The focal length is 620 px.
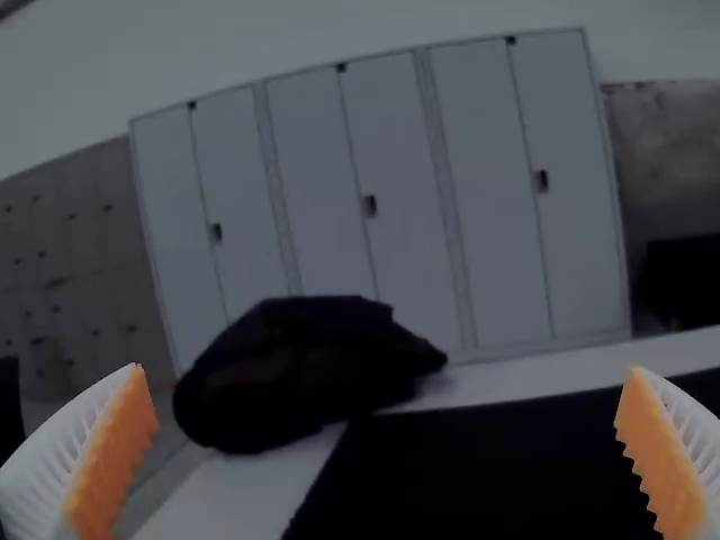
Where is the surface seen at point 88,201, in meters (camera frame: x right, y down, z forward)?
(-2.145, -0.558, 3.856)

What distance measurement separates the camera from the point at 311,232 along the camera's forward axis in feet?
12.01

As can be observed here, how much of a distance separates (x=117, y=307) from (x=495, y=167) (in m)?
2.71

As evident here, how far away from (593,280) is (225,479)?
304.3 centimetres

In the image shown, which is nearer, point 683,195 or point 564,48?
point 564,48

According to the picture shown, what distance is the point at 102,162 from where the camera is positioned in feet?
12.44

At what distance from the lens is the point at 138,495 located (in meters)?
2.47

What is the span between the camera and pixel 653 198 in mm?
3834

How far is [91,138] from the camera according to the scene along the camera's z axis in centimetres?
394.7

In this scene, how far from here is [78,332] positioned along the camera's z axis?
4.06m

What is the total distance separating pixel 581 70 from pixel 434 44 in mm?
855

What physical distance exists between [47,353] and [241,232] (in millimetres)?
2023

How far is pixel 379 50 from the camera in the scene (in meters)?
3.64

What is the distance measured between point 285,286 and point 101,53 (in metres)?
2.28

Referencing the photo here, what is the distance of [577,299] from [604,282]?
0.633 ft

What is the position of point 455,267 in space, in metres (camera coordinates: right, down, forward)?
(0.360, -0.080, 3.579)

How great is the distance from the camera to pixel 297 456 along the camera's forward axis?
2.795ft

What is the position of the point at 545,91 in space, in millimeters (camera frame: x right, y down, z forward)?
(863, -1073, 3279)

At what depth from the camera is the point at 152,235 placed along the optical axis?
12.513 feet
